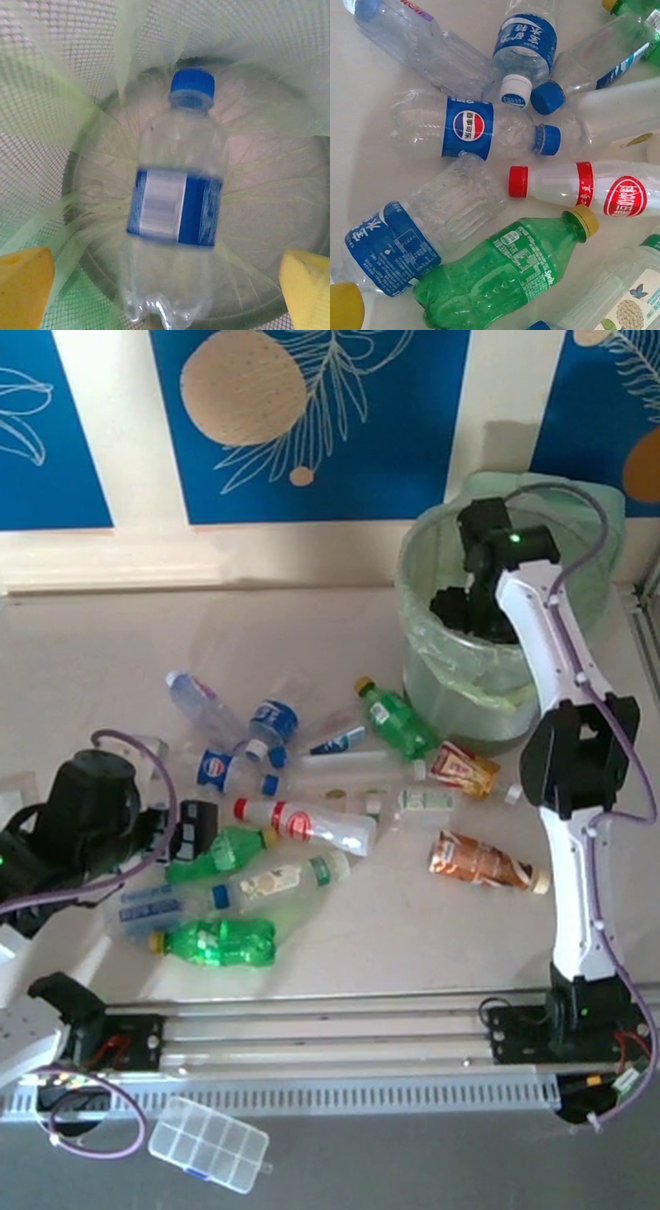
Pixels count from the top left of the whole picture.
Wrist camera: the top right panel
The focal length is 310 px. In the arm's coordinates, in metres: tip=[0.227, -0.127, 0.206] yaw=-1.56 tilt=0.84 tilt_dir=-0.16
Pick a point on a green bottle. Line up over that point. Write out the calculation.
Green bottle: pixel (494, 286)
Where the gripper would land: (480, 301)
Gap right in the picture ≈ 0.009 m
Gap up in the picture ≈ 0.011 m
Picture right, in the arm's axes = (cos(yaw), sin(yaw)) = (cos(-1.56), sin(-1.56)) = (0.011, -1.000)
Picture up, in the arm's axes = (-sin(yaw), cos(yaw)) = (1.000, 0.011)
Move = gap right × picture right + gap up × picture up = 0.009 × (0.011, -1.000) + 0.011 × (1.000, 0.011) = (0.011, -0.009) m
New position = tip + move = (0.227, -0.127) + (0.011, -0.009) = (0.238, -0.136) m
Distance to move = √(0.011² + (-0.009)²) = 0.014 m
Lined up already (within 0.02 m)? 0.014 < 0.02, so yes
